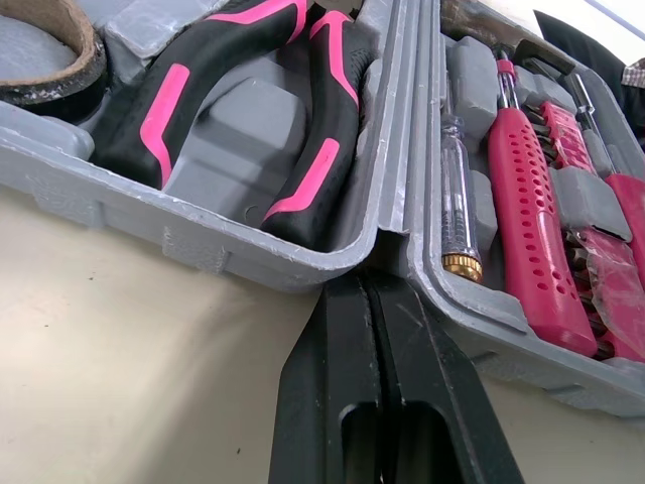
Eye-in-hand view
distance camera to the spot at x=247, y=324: 8.6 centimetres.
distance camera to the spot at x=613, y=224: 13.5 centimetres.
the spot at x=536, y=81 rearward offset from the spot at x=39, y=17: 9.3 centimetres.
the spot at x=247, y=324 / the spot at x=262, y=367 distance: 1.0 centimetres.
